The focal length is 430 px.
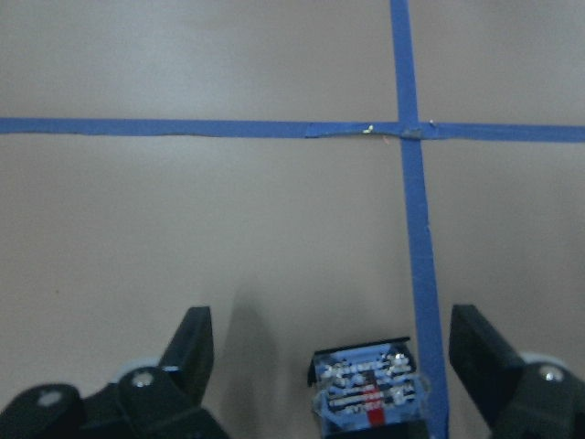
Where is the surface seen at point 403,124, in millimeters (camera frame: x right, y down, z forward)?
(51, -46, 210)

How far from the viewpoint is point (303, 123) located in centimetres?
21.0

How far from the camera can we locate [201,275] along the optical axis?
0.18m

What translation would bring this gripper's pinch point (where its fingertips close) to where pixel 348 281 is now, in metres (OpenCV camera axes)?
(0.009, -0.012, 0.019)

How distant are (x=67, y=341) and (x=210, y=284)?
0.06 metres

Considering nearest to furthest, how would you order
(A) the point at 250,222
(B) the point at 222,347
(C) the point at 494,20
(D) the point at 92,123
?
(B) the point at 222,347
(A) the point at 250,222
(D) the point at 92,123
(C) the point at 494,20

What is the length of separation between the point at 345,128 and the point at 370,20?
0.07m

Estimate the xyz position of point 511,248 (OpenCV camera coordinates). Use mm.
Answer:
(91, 13, 185)

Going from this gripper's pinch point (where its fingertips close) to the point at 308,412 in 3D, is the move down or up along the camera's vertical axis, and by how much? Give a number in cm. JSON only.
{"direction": "down", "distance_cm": 3.3}

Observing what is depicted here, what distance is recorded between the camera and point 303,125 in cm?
20.9

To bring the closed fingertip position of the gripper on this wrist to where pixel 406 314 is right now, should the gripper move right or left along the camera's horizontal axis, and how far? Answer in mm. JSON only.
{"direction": "right", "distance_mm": 31}

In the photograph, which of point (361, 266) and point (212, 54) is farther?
point (212, 54)

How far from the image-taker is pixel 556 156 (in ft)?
0.67

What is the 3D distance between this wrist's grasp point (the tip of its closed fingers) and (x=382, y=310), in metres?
0.03

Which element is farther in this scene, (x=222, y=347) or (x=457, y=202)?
(x=457, y=202)

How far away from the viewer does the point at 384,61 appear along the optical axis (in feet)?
0.74

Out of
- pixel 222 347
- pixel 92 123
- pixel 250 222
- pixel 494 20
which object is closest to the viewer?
pixel 222 347

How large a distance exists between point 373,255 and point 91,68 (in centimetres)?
17.4

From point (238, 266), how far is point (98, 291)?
0.189 feet

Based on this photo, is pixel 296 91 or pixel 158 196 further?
pixel 296 91

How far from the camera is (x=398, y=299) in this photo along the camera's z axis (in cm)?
17.5

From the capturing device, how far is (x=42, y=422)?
8.9 cm

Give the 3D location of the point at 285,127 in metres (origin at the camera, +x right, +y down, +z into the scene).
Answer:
(-0.007, -0.044, 0.209)

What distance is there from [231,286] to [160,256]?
0.110 feet

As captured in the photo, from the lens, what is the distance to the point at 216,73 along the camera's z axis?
222mm

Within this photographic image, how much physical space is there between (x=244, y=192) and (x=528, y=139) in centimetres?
14.0

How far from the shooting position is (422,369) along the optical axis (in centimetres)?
16.4
